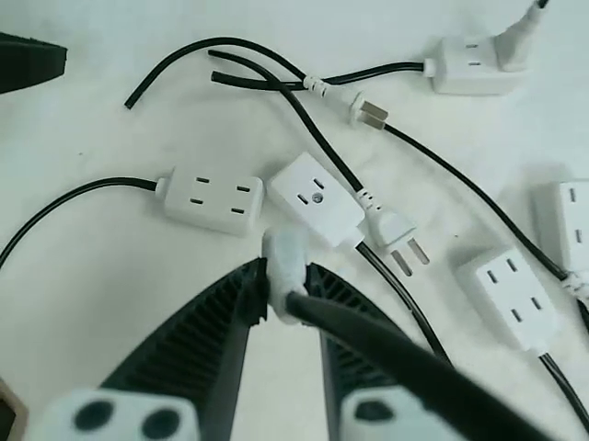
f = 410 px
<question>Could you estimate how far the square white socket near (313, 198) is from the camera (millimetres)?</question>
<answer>Looks like 217 millimetres.</answer>
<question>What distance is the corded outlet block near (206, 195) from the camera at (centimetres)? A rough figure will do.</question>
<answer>I'd estimate 22 centimetres.</answer>
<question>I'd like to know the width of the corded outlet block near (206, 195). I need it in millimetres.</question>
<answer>About 31 millimetres across.</answer>
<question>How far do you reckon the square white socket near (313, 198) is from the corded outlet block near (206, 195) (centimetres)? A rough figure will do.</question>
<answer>approx 6 centimetres</answer>
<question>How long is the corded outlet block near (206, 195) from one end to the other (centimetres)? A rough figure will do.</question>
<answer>I make the corded outlet block near (206, 195) about 6 centimetres.</answer>
